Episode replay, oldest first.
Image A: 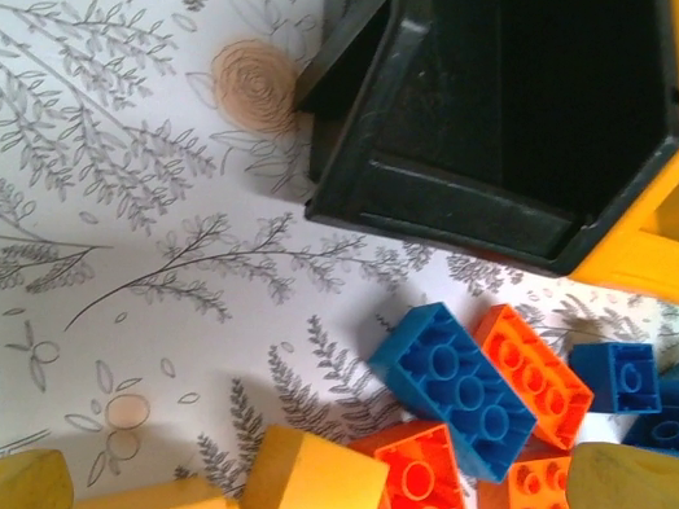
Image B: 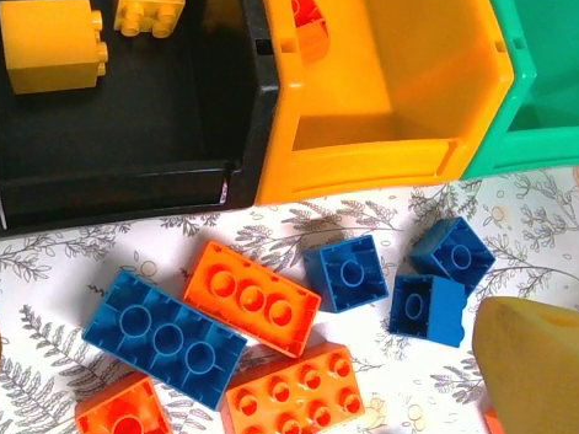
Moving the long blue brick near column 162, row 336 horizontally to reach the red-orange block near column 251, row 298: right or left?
right
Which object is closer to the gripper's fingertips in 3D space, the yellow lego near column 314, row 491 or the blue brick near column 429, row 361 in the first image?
the yellow lego
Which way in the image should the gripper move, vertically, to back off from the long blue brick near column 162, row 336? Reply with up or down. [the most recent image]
up
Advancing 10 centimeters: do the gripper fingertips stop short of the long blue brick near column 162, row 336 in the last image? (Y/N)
N
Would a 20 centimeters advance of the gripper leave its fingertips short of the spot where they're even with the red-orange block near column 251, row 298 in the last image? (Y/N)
N
